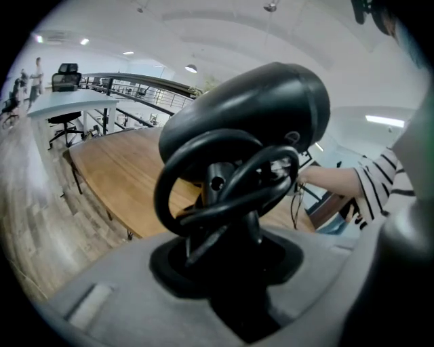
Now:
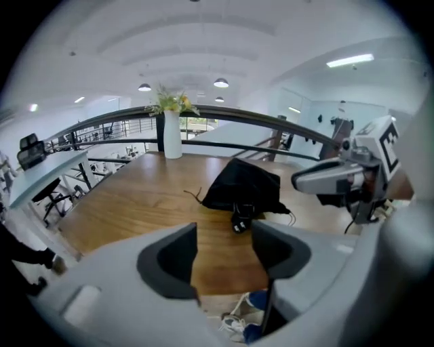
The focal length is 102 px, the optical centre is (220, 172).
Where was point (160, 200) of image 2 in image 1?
hidden
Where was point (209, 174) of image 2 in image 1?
hidden
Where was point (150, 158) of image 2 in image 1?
hidden
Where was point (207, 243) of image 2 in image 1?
hidden
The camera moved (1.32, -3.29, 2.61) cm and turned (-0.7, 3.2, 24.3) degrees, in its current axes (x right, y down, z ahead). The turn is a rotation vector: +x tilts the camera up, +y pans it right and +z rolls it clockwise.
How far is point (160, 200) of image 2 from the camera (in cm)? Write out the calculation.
Match in image 1: hidden, so can't triangulate
Estimated depth ≈ 27.0 cm
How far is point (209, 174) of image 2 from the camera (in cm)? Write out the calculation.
Match in image 1: hidden, so can't triangulate
Estimated depth ≈ 43.1 cm
